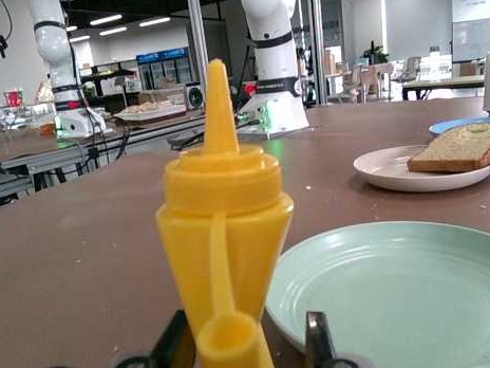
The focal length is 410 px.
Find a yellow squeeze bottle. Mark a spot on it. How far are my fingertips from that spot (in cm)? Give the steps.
Where the fingertips would meet: pixel (252, 333), depth ≈ 16.4 cm
Yellow squeeze bottle: pixel (224, 219), depth ≈ 10.8 cm
Forward = object depth − fingertip depth = 10.8 − 16.4 = -5.6 cm
Right of the fingertips ≈ -0.4 cm
Down from the fingertips ≈ -5.1 cm
Total distance = √(forward² + right² + down²) = √((-5.6)² + (-0.4)² + (-5.1)²) = 7.6 cm
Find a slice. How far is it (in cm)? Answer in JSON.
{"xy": [470, 146], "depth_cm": 58.2}
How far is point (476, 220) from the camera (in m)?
0.427
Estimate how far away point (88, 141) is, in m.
1.534
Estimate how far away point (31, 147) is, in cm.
151.8
